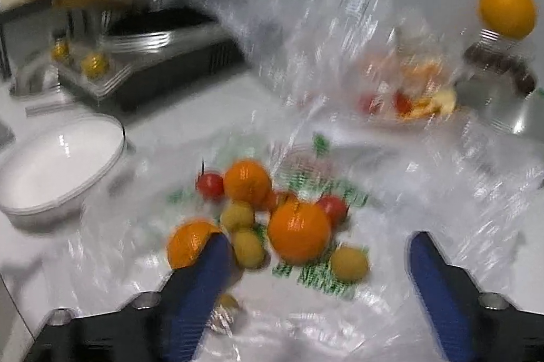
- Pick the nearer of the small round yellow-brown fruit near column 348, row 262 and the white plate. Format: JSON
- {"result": "small round yellow-brown fruit"}
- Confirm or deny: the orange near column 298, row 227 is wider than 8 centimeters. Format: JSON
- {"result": false}
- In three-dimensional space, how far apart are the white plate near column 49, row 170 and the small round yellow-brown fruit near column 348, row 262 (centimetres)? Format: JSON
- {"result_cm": 34}
